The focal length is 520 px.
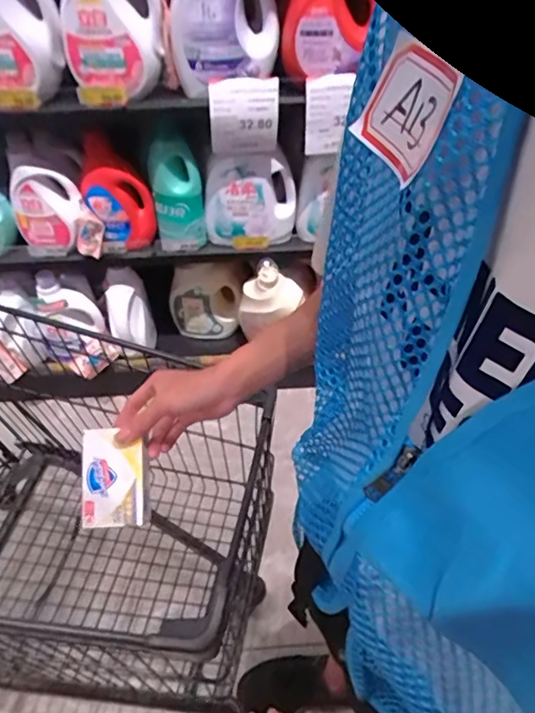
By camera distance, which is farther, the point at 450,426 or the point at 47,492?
the point at 47,492

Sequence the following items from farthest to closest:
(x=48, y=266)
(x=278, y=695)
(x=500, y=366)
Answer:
(x=48, y=266) → (x=278, y=695) → (x=500, y=366)

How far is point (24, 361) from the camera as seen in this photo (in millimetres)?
1642

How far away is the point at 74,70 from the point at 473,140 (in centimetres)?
112.1

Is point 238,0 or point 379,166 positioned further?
point 238,0

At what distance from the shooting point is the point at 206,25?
1020mm

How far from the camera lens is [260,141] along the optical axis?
121.5 cm

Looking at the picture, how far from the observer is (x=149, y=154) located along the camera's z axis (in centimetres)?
125.6

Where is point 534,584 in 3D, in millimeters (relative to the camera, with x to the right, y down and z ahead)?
(121, 103, 241)

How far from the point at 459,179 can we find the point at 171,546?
2.812ft

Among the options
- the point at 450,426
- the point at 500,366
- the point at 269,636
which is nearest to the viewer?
the point at 500,366

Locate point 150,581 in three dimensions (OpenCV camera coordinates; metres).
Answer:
(-0.199, 0.384, 0.886)

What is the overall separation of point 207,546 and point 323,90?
0.961m

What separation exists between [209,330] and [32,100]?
0.904 meters

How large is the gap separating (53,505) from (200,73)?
37.77 inches

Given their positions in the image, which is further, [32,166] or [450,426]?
[32,166]

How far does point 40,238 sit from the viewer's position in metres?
1.416

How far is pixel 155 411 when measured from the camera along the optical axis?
526 millimetres

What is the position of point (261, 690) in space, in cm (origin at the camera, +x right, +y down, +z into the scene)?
(-1.4, 74.5, 116.7)

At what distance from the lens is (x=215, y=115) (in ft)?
3.740

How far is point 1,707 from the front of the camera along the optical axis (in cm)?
121.7

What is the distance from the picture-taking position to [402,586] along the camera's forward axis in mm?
278

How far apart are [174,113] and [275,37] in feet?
0.888
